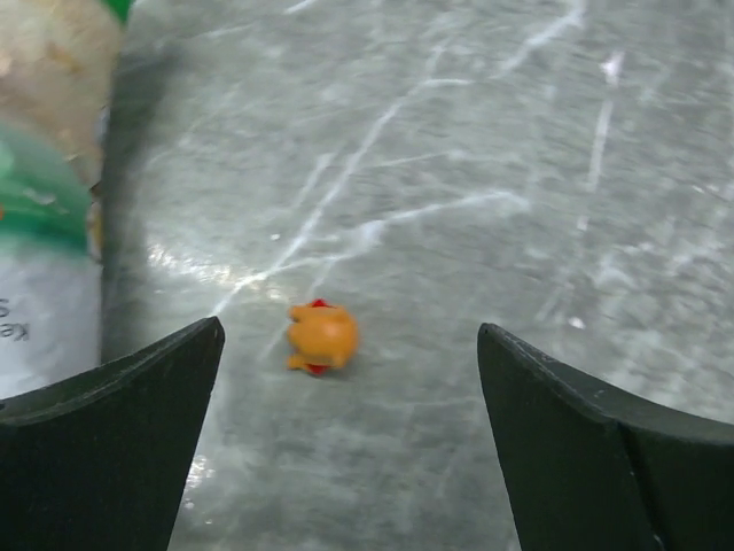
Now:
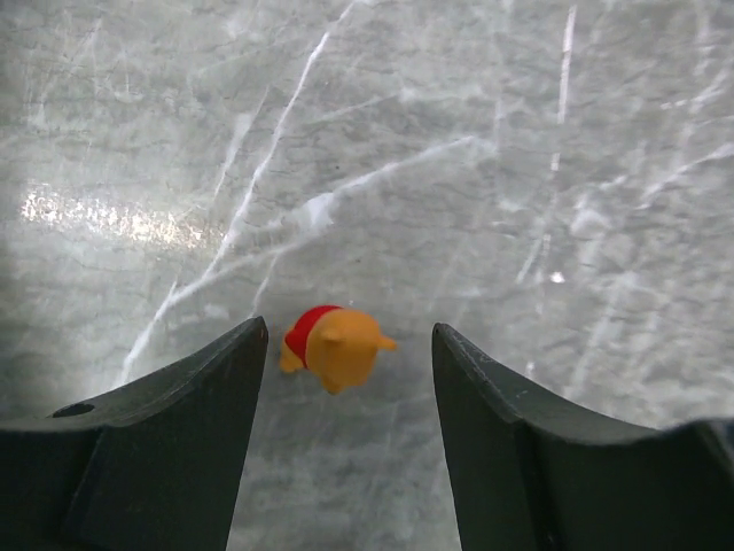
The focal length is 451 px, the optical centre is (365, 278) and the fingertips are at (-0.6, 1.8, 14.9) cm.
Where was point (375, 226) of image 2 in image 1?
[415, 252]
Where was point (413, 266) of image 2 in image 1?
[442, 289]
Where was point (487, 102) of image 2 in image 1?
[524, 168]
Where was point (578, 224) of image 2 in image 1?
[602, 279]
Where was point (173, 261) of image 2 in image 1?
[254, 252]
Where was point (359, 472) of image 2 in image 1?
[371, 458]
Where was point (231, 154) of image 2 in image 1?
[310, 181]
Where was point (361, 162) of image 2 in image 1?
[410, 200]
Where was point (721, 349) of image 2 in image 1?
out of view
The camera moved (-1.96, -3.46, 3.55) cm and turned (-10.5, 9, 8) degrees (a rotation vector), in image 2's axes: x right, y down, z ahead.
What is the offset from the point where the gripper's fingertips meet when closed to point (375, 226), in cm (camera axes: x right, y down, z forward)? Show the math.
Same point in image 1: (415, 252)
Lens distortion: small
Without the rotation = (415, 252) rotated by (10.5, -9, -8) degrees = (334, 166)
Disparity in y = 166 − 226 = -60 px
Pixels from centre = 166 − 278 = -112 px
Depth = (focal length × move down − pixels from centre × move ahead) ÷ disparity = (451 × (-3.46) − (-112) × 3.55) ÷ (-60) = (-1560.46 − (-397.6)) ÷ (-60) = -1162.86 ÷ (-60) = 19.4 cm
Right of the camera = (x − centre x) × depth ÷ focal length = (375 − 365) × 19.4 ÷ 451 = 0.4 cm
Down from the camera = (y − centre y) × depth ÷ focal length = (226 − 278) × 19.4 ÷ 451 = -2.2 cm
Offset = (right, down, depth) − fingertips = (0.4, -2.2, 19.4) − (-0.6, 1.8, 14.9) = (1.0, -4.0, 4.5) cm
Between the fingers? no
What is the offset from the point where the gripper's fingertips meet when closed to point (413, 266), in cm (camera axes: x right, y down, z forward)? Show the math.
Same point in image 1: (442, 289)
Lens distortion: small
Without the rotation = (442, 289) rotated by (10.5, -9, -8) degrees = (366, 200)
Disparity in y = 200 − 266 = -66 px
Pixels from centre = 200 − 278 = -78 px
Depth = (focal length × move down − pixels from centre × move ahead) ÷ disparity = (451 × (-3.46) − (-78) × 3.55) ÷ (-66) = (-1560.46 − (-276.9)) ÷ (-66) = -1283.56 ÷ (-66) = 19.4 cm
Right of the camera = (x − centre x) × depth ÷ focal length = (413 − 365) × 19.4 ÷ 451 = 2.1 cm
Down from the camera = (y − centre y) × depth ÷ focal length = (266 − 278) × 19.4 ÷ 451 = -0.5 cm
Offset = (right, down, depth) − fingertips = (2.1, -0.5, 19.4) − (-0.6, 1.8, 14.9) = (2.7, -2.3, 4.5) cm
Between the fingers? no
